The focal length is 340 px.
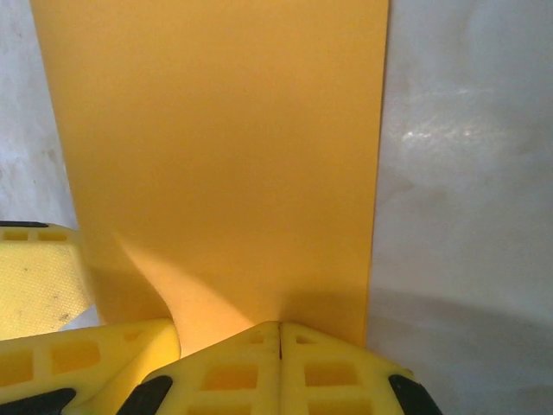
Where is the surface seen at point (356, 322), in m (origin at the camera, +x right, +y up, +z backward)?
(0.018, -0.026, -0.078)

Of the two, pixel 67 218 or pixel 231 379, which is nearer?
pixel 231 379

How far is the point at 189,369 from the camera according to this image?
6.6 centimetres

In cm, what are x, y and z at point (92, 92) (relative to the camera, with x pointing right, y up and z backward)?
(-5.8, 3.7, -10.5)

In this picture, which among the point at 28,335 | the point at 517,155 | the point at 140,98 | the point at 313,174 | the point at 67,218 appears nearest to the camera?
the point at 517,155

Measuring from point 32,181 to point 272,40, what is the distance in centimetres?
18.2

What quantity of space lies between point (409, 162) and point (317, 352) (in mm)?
44

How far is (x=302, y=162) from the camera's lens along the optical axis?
2.94 inches

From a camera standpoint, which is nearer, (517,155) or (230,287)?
(517,155)

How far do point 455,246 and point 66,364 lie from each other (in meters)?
0.089

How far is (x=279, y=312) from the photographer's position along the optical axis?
0.091 m

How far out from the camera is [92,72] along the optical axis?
4.00 inches

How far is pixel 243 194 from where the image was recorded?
0.087 meters

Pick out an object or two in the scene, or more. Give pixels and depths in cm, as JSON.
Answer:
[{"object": "paper", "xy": [217, 156], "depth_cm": 8.8}]

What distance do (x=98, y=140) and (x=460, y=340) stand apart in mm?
116

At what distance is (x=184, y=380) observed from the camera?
2.44 inches

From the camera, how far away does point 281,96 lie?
0.241 ft

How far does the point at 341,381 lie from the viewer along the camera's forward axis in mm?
71
